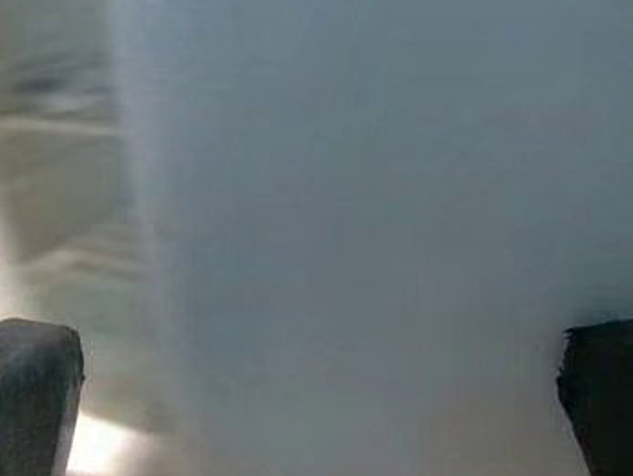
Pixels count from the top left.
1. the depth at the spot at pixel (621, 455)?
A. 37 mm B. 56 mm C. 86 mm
C
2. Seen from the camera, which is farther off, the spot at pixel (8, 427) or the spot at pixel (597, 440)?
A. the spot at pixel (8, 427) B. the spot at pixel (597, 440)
B
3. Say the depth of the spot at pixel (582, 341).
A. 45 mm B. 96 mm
B
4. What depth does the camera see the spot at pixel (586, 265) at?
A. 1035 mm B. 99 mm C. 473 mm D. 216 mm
B
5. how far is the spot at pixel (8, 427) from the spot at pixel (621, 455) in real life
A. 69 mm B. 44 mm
A
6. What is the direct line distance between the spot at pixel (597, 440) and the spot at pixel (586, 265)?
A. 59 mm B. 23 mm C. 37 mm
B
